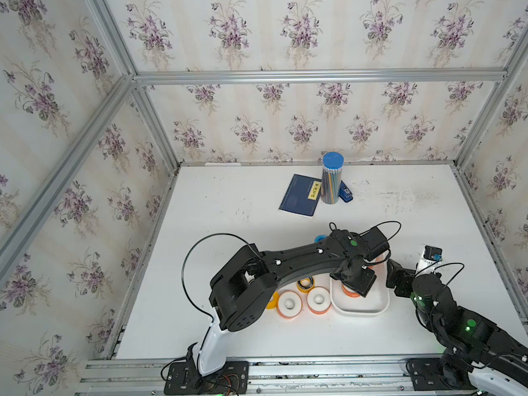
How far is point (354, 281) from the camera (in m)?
0.750
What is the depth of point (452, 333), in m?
0.587
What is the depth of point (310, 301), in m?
0.855
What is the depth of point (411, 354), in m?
0.805
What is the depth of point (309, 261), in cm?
55.1
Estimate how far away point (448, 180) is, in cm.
119.6
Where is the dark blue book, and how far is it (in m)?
(301, 198), 1.112 m
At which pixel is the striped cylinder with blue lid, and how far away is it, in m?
(331, 179), 1.003 m
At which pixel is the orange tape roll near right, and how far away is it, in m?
(319, 297), 0.874 m
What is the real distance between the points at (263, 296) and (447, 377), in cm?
50.1
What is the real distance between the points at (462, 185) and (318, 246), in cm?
86.4
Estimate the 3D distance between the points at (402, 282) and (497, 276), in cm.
42.4
